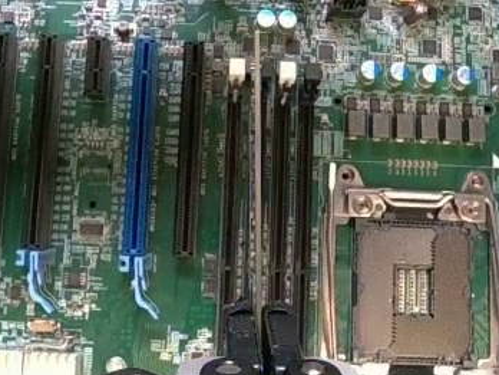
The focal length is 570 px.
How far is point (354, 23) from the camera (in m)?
0.248
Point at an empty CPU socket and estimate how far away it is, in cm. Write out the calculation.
Position in the image: (416, 283)
Edge pixels: (355, 291), (470, 295)
Span in the image = √((470 - 355)² + (295 - 291)²) = 115 px
Actual span ≈ 4.8 cm
Depth = focal length · actual span / span in the image = 570 · 4.8 / 115 = 23.8 cm
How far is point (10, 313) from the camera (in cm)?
23.0
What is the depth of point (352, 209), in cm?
23.4
